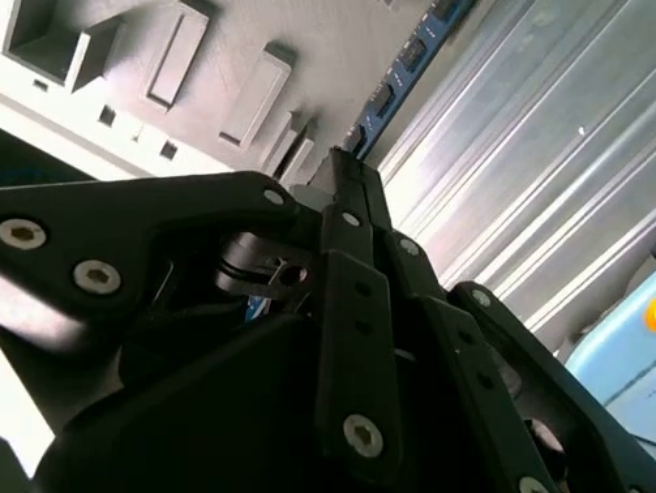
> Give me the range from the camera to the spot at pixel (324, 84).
27.7 centimeters
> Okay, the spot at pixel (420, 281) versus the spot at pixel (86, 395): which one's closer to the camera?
The spot at pixel (86, 395)
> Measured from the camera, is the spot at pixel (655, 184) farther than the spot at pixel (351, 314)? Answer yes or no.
Yes
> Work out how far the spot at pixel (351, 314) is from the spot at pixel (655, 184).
30.4 centimeters
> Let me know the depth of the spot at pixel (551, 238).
33.9 centimeters
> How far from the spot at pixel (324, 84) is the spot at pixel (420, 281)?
18.5 centimeters
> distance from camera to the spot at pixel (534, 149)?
30.5 centimeters
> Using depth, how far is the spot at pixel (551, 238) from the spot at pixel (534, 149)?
6.6 centimeters
